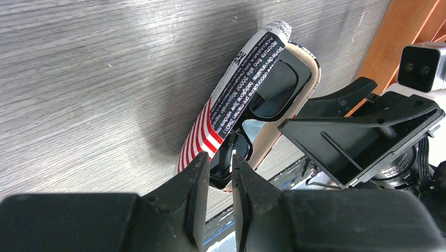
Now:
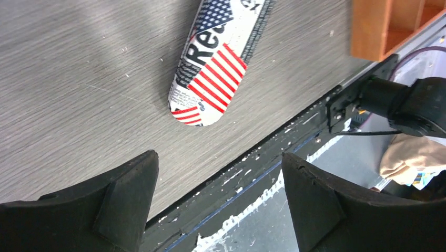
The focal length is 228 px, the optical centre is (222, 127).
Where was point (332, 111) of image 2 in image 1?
[309, 164]
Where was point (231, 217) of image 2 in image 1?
[215, 243]
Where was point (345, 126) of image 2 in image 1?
[311, 173]
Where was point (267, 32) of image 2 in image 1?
hidden
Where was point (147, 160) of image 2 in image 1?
on the gripper
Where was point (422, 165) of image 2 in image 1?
hidden
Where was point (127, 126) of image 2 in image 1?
hidden
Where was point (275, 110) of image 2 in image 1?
[274, 166]
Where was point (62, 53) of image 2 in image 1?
[158, 144]
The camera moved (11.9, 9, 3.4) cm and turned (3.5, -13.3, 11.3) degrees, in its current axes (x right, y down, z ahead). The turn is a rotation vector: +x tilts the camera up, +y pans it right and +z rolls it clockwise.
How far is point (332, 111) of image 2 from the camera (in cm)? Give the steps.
In image 1: (309, 164)
Lens distortion: small
Without the rotation = (309, 164) rotated by (-3.5, 13.3, -11.3) degrees = (386, 158)
Disparity in x = 386 − 332 = 54 px
Pixels from centre = 386 − 222 = 164 px
Depth = (focal length × move right − pixels from centre × move ahead) / disparity = (228 × 11.9 − 164 × 3.4) / 54 = (2713.2 − 557.6) / 54 = 2155.6 / 54 = 39.9 cm
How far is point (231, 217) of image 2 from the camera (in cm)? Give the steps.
In image 1: (215, 243)
Lens distortion: small
Without the rotation = (215, 243) rotated by (-3.5, 13.3, -11.3) degrees = (295, 259)
Disparity in x = 295 − 231 = 64 px
Pixels from centre = 295 − 222 = 73 px
Depth = (focal length × move right − pixels from centre × move ahead) / disparity = (228 × 11.9 − 73 × 3.4) / 64 = (2713.2 − 248.2) / 64 = 2465 / 64 = 38.5 cm
